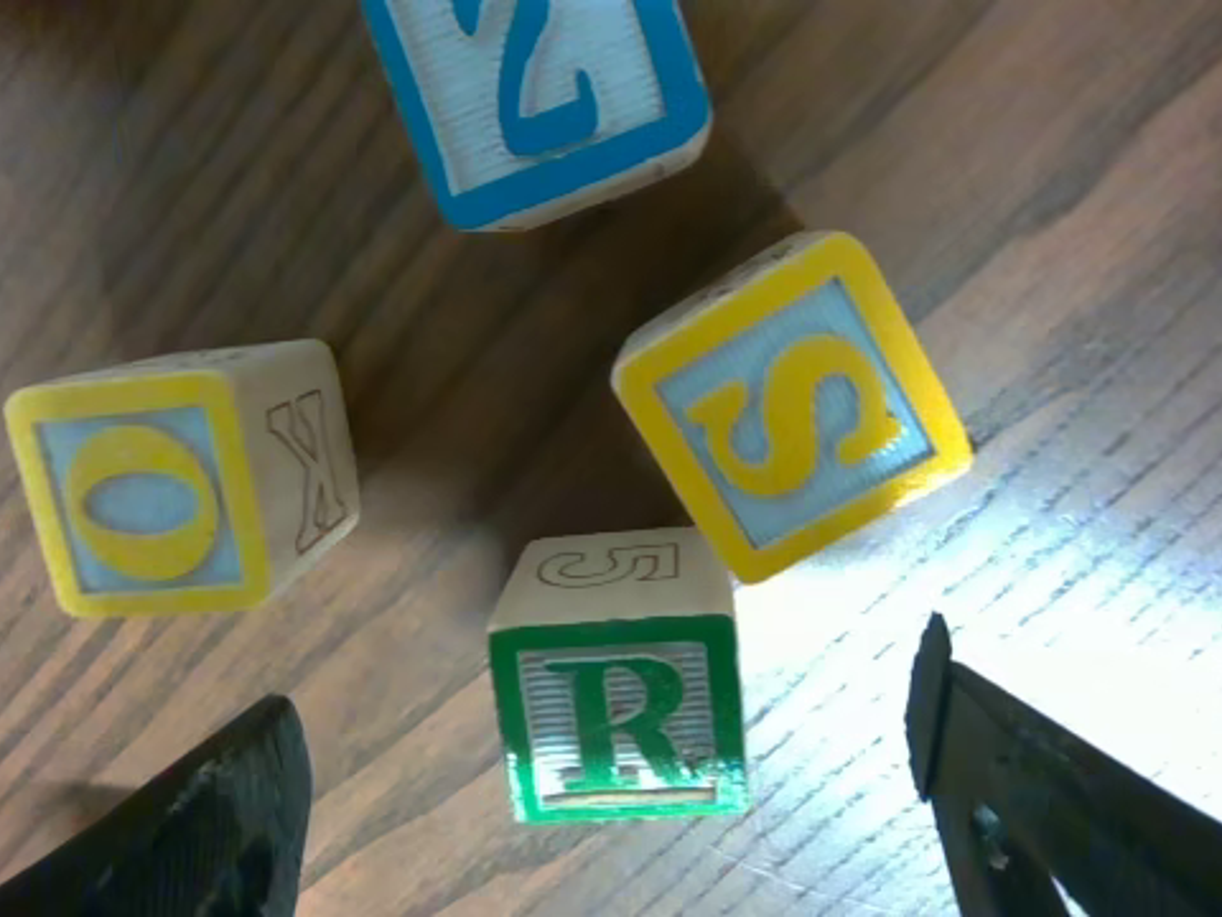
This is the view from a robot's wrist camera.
Measured across, the green-faced cube comes to 2.9 centimeters.
Seen from the camera, the yellow-edged block at <780, 390> lies at a depth of 8.8 centimeters.
